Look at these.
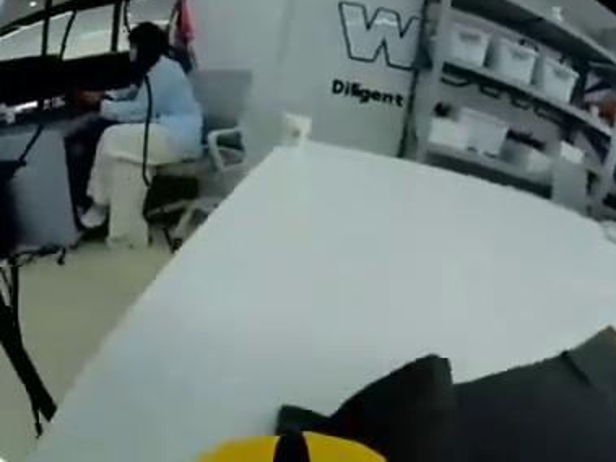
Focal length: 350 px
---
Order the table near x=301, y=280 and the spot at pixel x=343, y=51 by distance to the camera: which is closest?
The table near x=301, y=280
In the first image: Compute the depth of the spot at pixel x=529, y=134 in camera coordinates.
Approximately 2348 mm
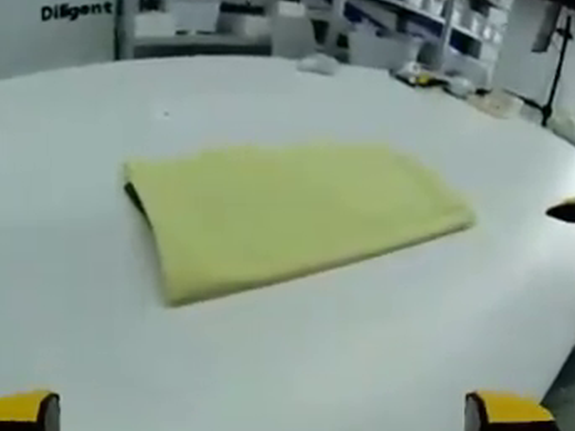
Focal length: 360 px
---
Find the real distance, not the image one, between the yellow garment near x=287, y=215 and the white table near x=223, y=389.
Approximately 186 mm
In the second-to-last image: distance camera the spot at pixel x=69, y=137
Approximately 1403 mm
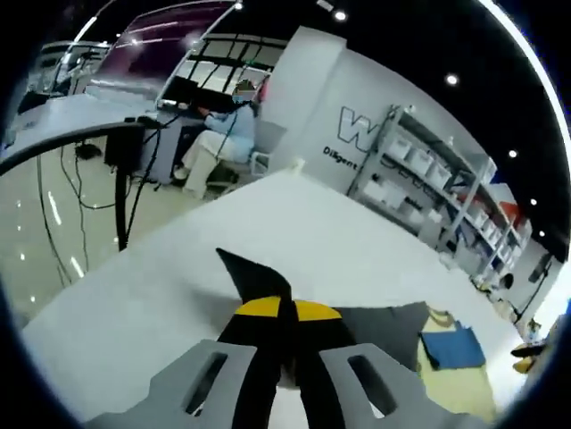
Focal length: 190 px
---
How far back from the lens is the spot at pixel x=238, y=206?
Approximately 380 mm
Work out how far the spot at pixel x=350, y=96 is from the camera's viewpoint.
Approximately 2157 mm
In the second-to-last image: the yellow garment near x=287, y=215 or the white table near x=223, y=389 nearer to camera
The white table
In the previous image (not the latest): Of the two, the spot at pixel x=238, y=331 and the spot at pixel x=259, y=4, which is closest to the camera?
The spot at pixel x=238, y=331
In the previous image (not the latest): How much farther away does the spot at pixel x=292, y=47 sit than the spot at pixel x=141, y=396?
Approximately 2018 mm
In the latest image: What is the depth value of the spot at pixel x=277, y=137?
Approximately 1970 mm
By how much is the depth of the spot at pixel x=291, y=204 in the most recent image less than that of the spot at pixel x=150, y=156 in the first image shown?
1065 mm
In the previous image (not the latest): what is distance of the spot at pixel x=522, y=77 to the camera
Approximately 4188 mm
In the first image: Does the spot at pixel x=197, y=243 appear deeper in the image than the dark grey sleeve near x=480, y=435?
Yes
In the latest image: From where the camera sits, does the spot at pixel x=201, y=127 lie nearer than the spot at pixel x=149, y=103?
No
